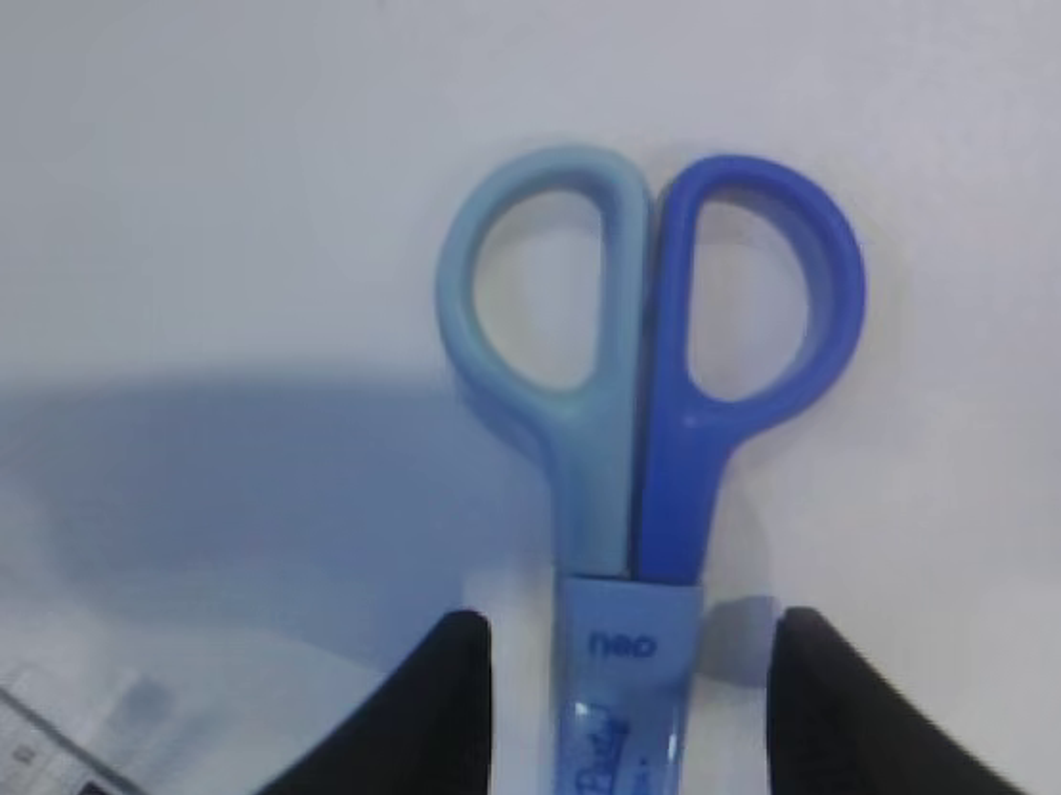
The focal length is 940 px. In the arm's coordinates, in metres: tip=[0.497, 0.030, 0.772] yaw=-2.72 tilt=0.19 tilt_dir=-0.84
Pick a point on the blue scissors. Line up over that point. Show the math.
Blue scissors: pixel (641, 440)
Going straight down, the gripper lands at: (634, 690)
Offset right in the image ~ 0.000 m
Offset up in the image ~ 0.033 m
Image right, in the arm's axes = (cos(yaw), sin(yaw)) = (cos(-2.72), sin(-2.72)) = (-0.912, -0.409)
Image up, in the arm's axes = (-sin(yaw), cos(yaw)) = (0.409, -0.912)
Move = offset right * image right + offset up * image up = 0.000 * (-0.912, -0.409) + 0.033 * (0.409, -0.912) = (0.013, -0.030) m
Goal = tip + move = (0.497, 0.030) + (0.013, -0.030) = (0.510, 0.000) m
Distance to move = sqrt(0.013**2 + (-0.030)**2) = 0.033 m
Lined up before the move (within 0.02 m)? 0.033 >= 0.02, so no
